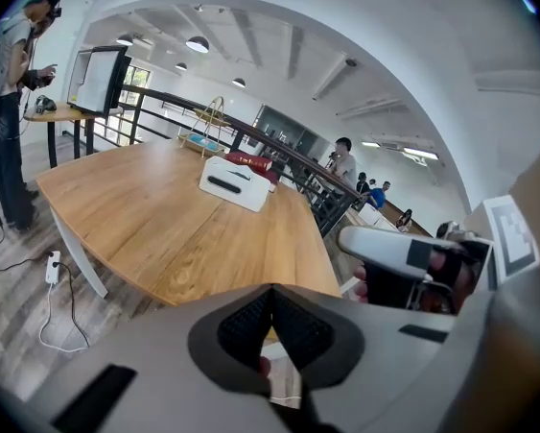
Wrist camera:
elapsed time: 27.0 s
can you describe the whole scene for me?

a wooden table with a white box and something red on it stands in a bright room with white walls and a dark railing. a few people are around the room, and a dark two-fingered gripper reaches in from the bottom. a power strip with cables lies on the grey wood-look floor to the left.

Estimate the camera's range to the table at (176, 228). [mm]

316 millimeters

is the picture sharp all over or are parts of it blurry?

it's a bit soft overall, and the things close to the camera look blurry.

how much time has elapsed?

27.0 seconds

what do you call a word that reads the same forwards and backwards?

it's called a palindrome, like "level".

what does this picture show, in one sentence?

a wide-angle view from a gripper facing a wooden table in a bright, open room with a few people around.

